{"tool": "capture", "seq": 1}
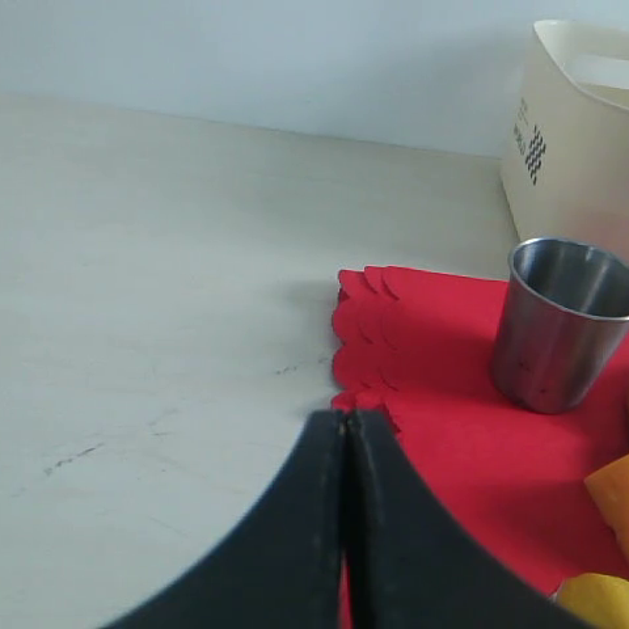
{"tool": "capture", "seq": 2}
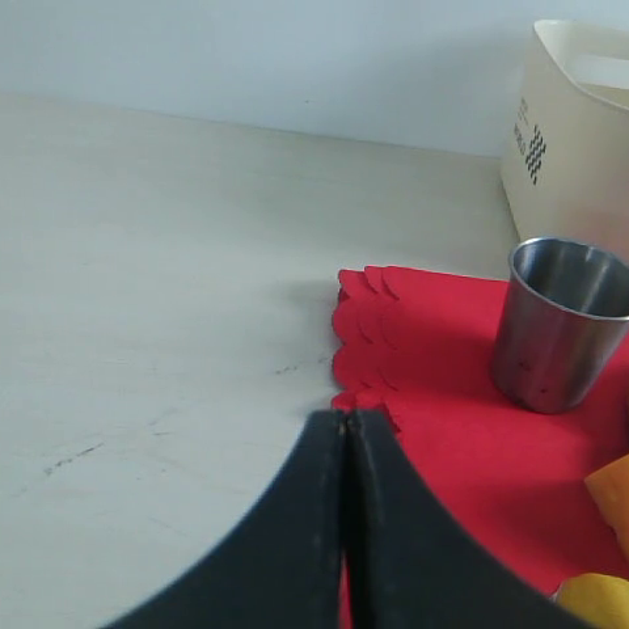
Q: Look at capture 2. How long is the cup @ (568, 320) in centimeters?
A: 9.7
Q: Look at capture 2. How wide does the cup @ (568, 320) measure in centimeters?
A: 6.4
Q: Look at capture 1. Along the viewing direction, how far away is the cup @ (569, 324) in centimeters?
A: 31.9
